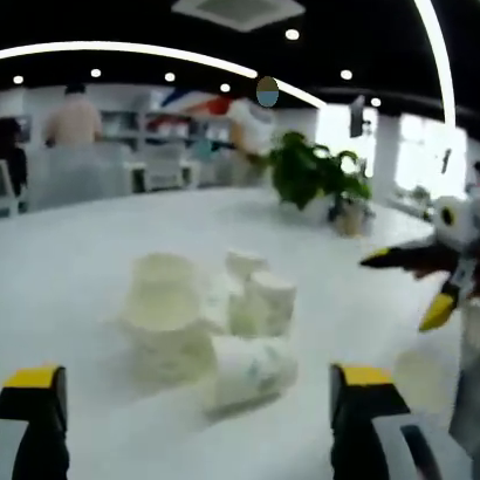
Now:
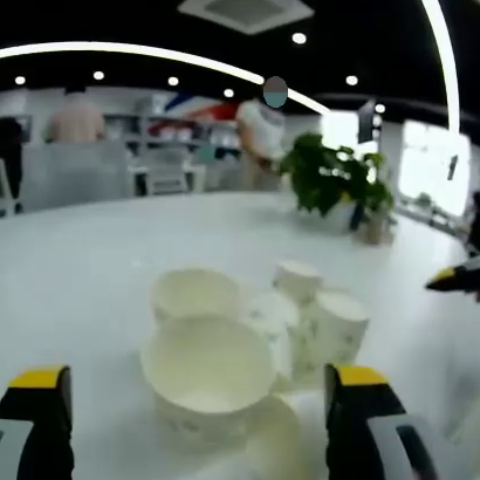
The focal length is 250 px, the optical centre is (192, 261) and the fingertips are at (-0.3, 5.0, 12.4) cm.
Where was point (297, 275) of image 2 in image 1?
[245, 259]
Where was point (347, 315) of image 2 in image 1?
[273, 285]
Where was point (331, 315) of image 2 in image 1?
[260, 285]
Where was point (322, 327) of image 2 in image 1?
[254, 295]
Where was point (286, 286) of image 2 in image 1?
[234, 267]
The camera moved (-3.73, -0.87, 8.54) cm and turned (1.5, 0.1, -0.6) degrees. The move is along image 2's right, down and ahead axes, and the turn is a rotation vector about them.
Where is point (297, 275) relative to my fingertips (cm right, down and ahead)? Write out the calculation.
In image 1: (245, 259)
Lens distortion: too large to triangulate
Estimated depth ≈ 22.9 cm
Right of the camera ≈ 10.3 cm
Down from the camera ≈ 1.4 cm
Offset = (right, down, depth) − fingertips = (10.3, 1.4, 22.9) − (-0.3, 5.0, 12.4) = (10.6, -3.6, 10.5) cm
Between the fingers? no
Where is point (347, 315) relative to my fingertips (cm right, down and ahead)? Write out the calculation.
In image 1: (273, 285)
Lens distortion: too large to triangulate
Estimated depth ≈ 16.7 cm
Right of the camera ≈ 12.2 cm
Down from the camera ≈ 4.2 cm
Offset = (right, down, depth) − fingertips = (12.2, 4.2, 16.7) − (-0.3, 5.0, 12.4) = (12.5, -0.8, 4.3) cm
Between the fingers? no
